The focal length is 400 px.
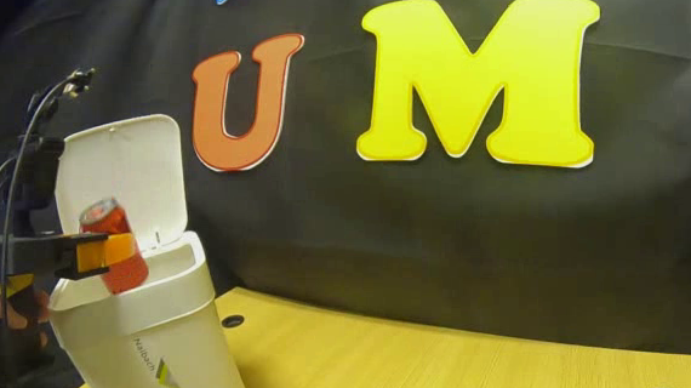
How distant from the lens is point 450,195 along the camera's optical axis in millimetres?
553

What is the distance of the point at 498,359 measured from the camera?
0.523 metres

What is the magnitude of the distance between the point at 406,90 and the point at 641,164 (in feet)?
1.171

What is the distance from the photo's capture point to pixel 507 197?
1.663ft

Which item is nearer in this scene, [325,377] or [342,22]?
[325,377]

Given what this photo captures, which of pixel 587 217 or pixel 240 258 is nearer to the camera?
pixel 587 217

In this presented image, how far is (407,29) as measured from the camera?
563 mm

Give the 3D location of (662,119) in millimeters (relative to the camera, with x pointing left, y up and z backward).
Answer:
(-385, 139, -373)

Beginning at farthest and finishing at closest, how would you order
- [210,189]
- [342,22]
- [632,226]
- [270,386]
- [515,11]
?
1. [210,189]
2. [342,22]
3. [270,386]
4. [515,11]
5. [632,226]

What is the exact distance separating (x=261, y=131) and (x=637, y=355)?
0.821 metres

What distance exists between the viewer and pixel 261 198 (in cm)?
74.9

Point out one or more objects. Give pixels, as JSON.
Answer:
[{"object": "can", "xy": [126, 273]}]

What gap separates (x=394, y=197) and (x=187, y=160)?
0.541 meters

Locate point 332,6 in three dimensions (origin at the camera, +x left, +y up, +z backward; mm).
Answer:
(63, 385, -634)

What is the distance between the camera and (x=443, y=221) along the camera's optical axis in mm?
569

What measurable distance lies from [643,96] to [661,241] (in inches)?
9.38

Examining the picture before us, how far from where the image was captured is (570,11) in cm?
42.9

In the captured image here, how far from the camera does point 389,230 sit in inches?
24.55
